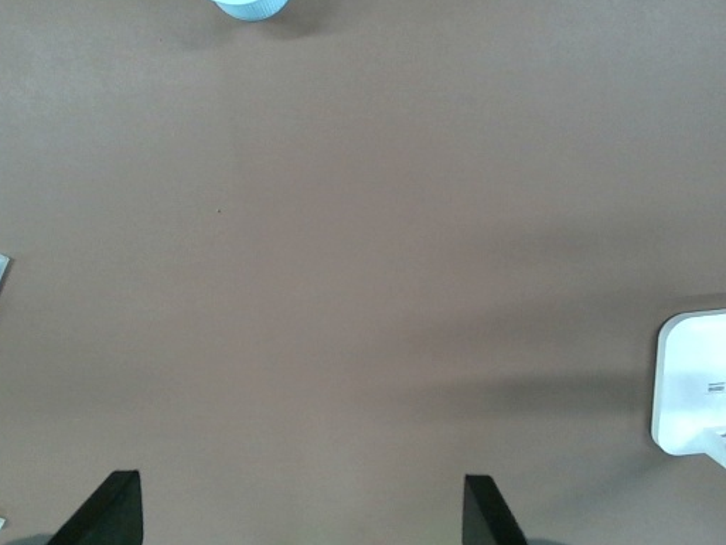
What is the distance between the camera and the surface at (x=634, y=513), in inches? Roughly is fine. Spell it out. twenty-six inches
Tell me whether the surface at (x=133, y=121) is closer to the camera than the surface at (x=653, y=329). yep
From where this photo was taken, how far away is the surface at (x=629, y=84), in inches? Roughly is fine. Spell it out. twenty-one inches
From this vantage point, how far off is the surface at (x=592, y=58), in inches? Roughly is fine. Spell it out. twenty-one inches
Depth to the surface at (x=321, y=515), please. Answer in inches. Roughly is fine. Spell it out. twenty-five inches
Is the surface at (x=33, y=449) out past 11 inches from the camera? yep
